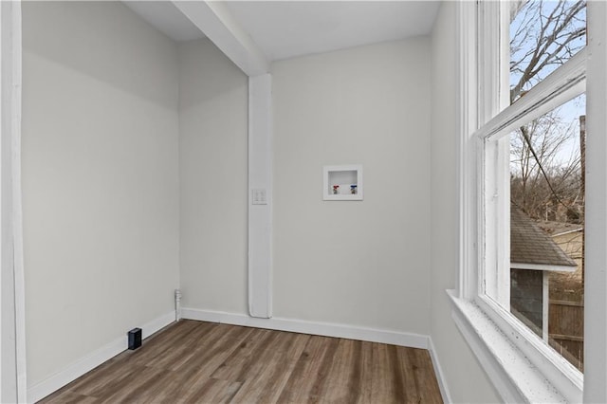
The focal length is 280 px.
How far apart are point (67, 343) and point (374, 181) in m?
2.27

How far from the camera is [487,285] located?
43.1 inches

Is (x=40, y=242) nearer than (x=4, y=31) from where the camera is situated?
No

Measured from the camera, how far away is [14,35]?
25.4 inches

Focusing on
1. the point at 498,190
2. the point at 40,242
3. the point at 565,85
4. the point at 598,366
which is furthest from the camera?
the point at 40,242

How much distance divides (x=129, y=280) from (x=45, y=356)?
0.64 meters

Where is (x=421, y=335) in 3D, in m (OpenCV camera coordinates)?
(0.88, 0.99, 2.11)

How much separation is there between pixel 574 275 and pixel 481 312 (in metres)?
0.51

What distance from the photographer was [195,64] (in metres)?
2.61

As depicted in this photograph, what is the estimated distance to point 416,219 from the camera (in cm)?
213

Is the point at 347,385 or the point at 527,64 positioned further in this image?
the point at 347,385

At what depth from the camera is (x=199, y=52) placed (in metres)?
2.60

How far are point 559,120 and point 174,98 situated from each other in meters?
2.74

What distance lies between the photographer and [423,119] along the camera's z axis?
2.12 metres

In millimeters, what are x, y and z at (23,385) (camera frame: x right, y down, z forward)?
(-674, 441, 684)

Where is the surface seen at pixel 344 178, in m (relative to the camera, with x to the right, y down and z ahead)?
(0.34, -0.19, 2.32)

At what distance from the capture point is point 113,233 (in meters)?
2.02

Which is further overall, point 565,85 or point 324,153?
point 324,153

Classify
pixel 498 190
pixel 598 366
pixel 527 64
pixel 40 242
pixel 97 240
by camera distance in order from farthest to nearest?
pixel 97 240, pixel 40 242, pixel 498 190, pixel 527 64, pixel 598 366

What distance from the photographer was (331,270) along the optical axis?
2309 millimetres

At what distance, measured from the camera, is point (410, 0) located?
1.74 metres

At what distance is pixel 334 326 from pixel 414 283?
0.72 metres

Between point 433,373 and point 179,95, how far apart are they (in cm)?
298
